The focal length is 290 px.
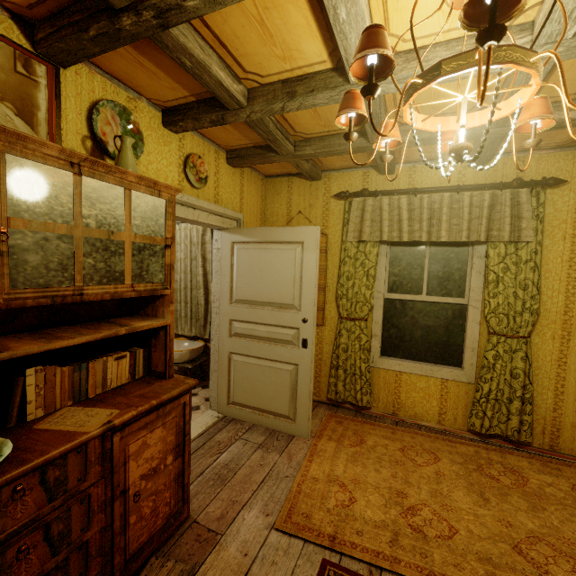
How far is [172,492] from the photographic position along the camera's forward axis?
5.94 ft

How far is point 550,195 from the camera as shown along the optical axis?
2.69 m

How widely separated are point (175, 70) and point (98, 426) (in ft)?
6.77

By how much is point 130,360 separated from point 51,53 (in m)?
1.75

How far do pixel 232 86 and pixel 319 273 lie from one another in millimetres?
2212

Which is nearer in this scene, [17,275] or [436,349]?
[17,275]

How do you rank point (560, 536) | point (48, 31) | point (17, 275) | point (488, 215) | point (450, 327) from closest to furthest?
point (17, 275)
point (48, 31)
point (560, 536)
point (488, 215)
point (450, 327)

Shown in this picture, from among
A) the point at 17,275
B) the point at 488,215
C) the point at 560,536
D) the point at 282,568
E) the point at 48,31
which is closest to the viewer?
the point at 17,275

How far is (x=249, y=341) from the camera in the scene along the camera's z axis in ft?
10.1

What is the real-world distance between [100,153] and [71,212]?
0.79 meters

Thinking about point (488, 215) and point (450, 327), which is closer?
point (488, 215)

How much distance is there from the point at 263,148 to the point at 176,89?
1.02 meters

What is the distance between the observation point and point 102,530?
1.39 metres

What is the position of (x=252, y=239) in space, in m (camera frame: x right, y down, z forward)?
(-0.37, -0.50, 3.00)

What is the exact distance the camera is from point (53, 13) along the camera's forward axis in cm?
142

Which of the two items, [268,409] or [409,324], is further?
[409,324]

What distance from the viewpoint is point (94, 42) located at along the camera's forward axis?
143cm

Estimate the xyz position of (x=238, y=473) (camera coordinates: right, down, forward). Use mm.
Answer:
(-415, 1544, 2393)

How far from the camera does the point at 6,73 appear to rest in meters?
1.41

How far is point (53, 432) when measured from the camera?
4.19 ft

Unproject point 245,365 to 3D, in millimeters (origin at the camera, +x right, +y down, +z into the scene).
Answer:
(-462, 841, 3111)

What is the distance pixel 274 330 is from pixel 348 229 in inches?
55.7

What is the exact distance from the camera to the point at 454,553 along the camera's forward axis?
5.82 ft
